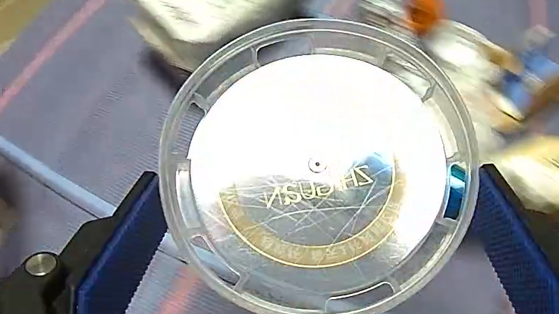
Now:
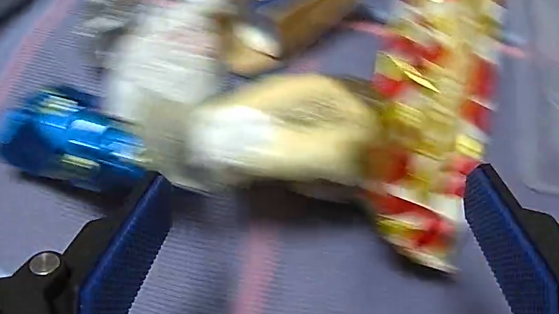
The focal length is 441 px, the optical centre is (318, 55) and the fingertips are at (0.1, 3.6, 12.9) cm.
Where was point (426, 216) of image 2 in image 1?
out of view
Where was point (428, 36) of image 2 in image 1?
out of view
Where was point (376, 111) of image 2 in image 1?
out of view
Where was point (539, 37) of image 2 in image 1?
out of view
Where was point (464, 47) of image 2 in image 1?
out of view
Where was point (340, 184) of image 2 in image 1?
out of view
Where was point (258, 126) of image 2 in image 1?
[553, 175]
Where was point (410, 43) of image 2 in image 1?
out of view
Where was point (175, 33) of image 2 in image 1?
[469, 95]
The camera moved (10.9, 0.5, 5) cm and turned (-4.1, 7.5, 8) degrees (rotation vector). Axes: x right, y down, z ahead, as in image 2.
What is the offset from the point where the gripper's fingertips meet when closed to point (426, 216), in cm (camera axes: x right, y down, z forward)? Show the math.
Match in image 1: out of view, so can't triangulate
Estimated depth ≈ 14.7 cm
Right of the camera ≈ 3.9 cm
Down from the camera ≈ 5.8 cm
From the fingertips = (right, down, depth) - fingertips = (3.9, 5.8, 14.7) - (0.1, 3.6, 12.9) = (3.8, 2.2, 1.8) cm
If I closed now, would that point be between the fingertips? no
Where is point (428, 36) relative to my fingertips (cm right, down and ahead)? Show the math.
Match in image 1: out of view, so can't triangulate
Estimated depth ≈ 20.1 cm
Right of the camera = (x - centre x) * depth / focal length = (428 - 318) * 20.1 / 441 = 5.0 cm
Down from the camera = (y - centre y) * depth / focal length = (36 - 55) * 20.1 / 441 = -0.9 cm
From the fingertips = (right, down, depth) - fingertips = (5.0, -0.9, 20.1) - (0.1, 3.6, 12.9) = (4.9, -4.5, 7.2) cm
If I closed now, would that point be between the fingertips? no
